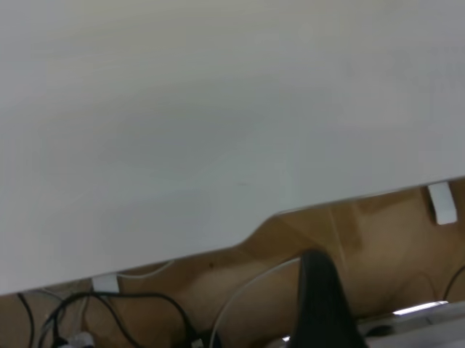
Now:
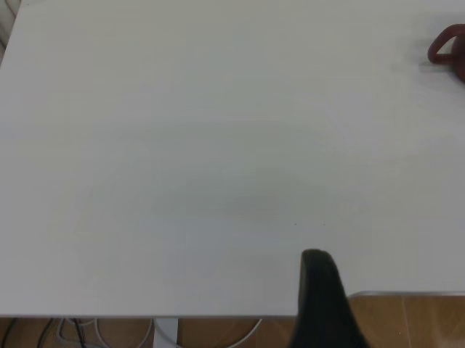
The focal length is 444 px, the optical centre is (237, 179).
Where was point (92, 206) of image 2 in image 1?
out of view
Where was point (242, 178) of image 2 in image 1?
[140, 114]
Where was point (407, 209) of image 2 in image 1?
[315, 120]
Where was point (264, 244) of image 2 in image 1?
[177, 183]
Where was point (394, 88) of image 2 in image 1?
out of view
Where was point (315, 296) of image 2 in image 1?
on the gripper
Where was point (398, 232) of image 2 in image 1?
[309, 145]
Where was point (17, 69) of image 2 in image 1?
out of view
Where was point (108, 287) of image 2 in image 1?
[12, 261]
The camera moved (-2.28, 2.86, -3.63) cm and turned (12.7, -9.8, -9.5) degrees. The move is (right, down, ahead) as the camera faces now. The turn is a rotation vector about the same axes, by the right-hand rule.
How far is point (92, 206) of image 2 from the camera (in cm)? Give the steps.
Match in image 1: out of view, so can't triangulate
Depth ≈ 50.5 cm
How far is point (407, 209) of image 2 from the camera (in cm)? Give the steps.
Match in image 1: (315, 120)
Lens distortion: small
Without the rotation = (315, 120) rotated by (-12.7, 9.8, 9.5) degrees = (397, 239)
Parallax in y = 239 - 209 = 30 px
Pixels from centre = 239 - 179 = 60 px
Depth = (focal length × move down - pixels from centre × move ahead) / parallax = (444 × 2.86 - 60 × (-3.63)) / 30 = (1269.84 - (-217.8)) / 30 = 1487.64 / 30 = 49.6 cm
